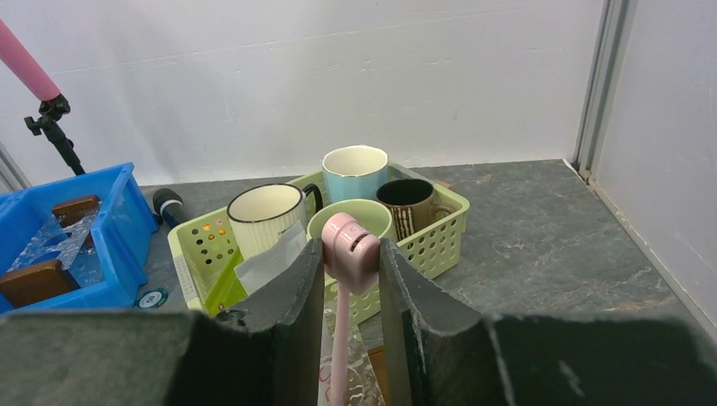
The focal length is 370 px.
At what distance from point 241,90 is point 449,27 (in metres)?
0.373

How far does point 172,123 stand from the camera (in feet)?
2.346

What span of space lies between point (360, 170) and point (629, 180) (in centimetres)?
38.7

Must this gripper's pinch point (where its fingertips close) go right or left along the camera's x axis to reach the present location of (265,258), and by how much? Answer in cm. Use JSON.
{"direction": "left", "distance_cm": 4.7}

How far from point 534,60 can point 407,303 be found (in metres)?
0.606

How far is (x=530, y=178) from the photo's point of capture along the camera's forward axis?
1.883ft

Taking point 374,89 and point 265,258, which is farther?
point 374,89

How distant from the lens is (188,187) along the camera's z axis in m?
0.727

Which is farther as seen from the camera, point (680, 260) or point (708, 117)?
point (680, 260)

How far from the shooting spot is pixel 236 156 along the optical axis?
0.734m

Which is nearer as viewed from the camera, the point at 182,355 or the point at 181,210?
the point at 182,355

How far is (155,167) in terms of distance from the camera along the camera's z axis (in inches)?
30.56

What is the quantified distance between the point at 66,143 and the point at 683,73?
0.834m

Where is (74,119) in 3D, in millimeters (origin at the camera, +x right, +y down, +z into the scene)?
(-579, -174, 744)

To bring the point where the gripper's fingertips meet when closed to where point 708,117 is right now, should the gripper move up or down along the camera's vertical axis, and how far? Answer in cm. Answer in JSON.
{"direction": "up", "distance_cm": 10.5}

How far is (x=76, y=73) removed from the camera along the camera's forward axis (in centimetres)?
68.9

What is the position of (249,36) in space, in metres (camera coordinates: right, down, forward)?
(-0.181, -0.281, 0.611)

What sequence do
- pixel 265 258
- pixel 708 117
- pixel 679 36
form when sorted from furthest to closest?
1. pixel 679 36
2. pixel 708 117
3. pixel 265 258

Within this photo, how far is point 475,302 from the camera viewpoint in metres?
0.384

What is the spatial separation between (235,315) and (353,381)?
0.165 m

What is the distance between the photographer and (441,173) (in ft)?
2.057

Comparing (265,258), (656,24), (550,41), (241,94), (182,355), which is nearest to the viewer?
(182,355)

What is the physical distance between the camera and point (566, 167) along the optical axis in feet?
1.929

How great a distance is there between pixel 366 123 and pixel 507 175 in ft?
0.844

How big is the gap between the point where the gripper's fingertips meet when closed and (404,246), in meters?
0.212

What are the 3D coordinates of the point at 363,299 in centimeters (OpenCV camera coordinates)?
(0.6, 9.5, 36.3)

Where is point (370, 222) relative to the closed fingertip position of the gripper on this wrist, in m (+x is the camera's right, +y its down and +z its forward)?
(0.017, 0.004, 0.263)
